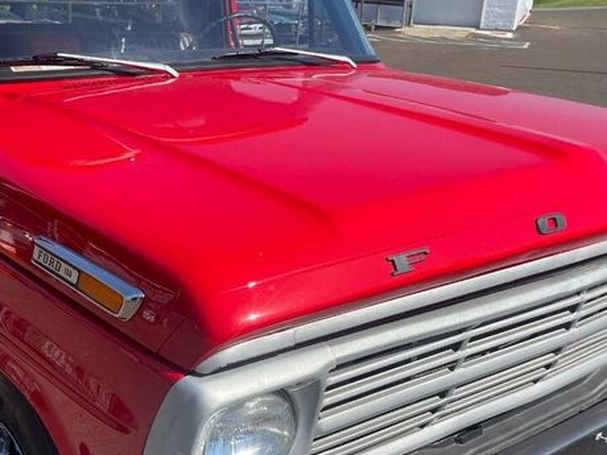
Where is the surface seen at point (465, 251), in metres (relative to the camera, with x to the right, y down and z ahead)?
(0.34, 0.05, 1.86)

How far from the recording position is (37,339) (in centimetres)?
188

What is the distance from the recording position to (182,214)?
68.7 inches

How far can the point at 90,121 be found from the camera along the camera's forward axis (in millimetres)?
2372

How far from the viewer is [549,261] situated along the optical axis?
203 centimetres

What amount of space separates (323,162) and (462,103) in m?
1.03

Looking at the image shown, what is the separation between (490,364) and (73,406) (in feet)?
3.12

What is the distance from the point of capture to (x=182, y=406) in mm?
1509

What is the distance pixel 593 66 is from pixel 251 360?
18656 mm

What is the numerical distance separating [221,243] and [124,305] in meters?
0.22

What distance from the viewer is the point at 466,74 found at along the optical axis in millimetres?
16252

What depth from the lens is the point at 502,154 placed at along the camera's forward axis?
7.35 feet

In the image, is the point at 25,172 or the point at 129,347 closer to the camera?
the point at 129,347

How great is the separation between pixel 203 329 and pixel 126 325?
0.20 meters

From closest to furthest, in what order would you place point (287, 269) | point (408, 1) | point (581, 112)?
1. point (287, 269)
2. point (581, 112)
3. point (408, 1)

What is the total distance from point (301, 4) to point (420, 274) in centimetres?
227

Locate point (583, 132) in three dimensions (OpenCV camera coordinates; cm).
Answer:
(81, -27, 256)

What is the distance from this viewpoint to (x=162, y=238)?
1.66 m

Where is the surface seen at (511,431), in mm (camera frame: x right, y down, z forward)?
(528, 521, 2203)

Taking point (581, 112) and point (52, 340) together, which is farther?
point (581, 112)

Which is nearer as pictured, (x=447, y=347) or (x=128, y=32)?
(x=447, y=347)

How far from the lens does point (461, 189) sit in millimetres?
1983

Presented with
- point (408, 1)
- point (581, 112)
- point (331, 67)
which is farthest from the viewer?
point (408, 1)
